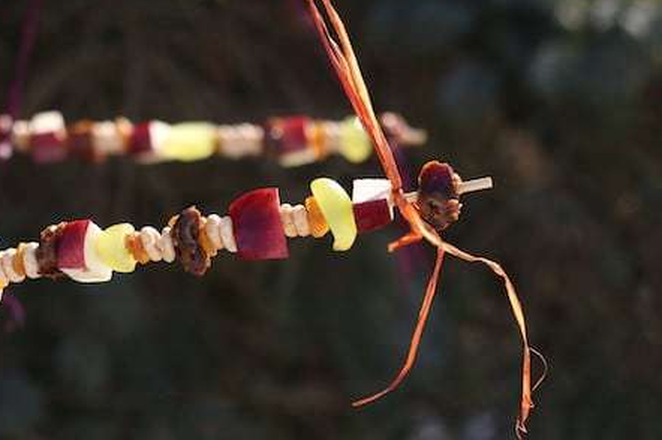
So how long's the red apple slice at (258, 225)?
[a] 2.5 cm [b] 1.2 cm
[a]
To grasp the red apple slice at (258, 225), what opening width is needed, in cm?
1.7 cm
How wide is the dried berry at (439, 195) from the gripper's point of view?
[a] 2.9 cm [b] 1.4 cm
[b]
The dried berry at (439, 195) — real length, in cm?
2.4 cm
